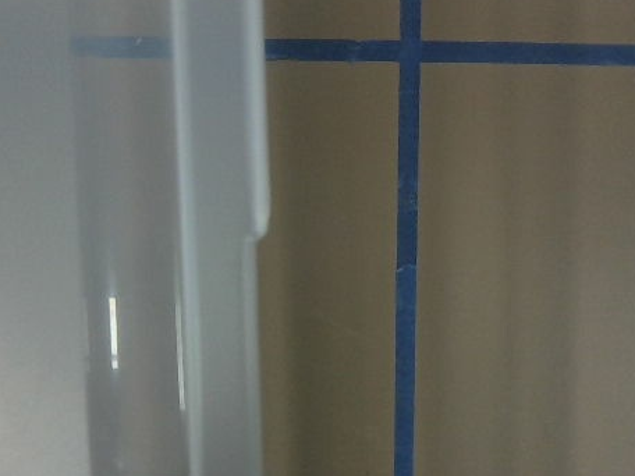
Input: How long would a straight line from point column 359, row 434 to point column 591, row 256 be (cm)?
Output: 14.5 cm
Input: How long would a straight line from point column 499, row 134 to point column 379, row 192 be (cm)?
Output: 6.4 cm
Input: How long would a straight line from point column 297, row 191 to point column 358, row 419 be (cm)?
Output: 11.8 cm
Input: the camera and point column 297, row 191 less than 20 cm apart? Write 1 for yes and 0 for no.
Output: 0
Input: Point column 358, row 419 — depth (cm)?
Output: 32.2 cm
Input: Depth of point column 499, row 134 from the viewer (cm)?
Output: 31.3 cm
